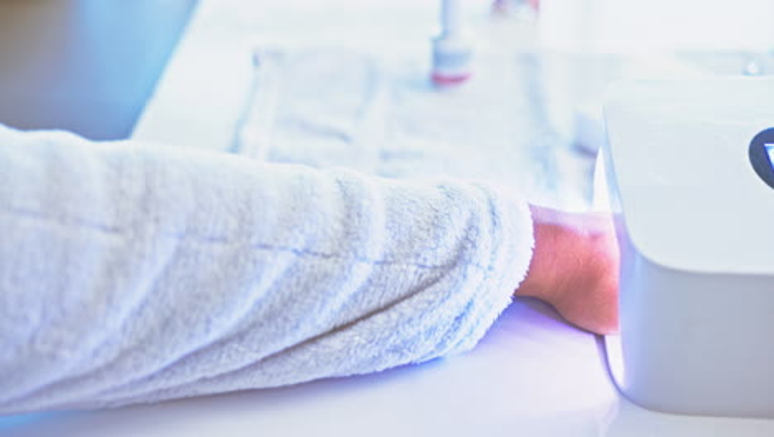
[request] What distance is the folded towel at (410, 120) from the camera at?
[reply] Around 119.2 cm.
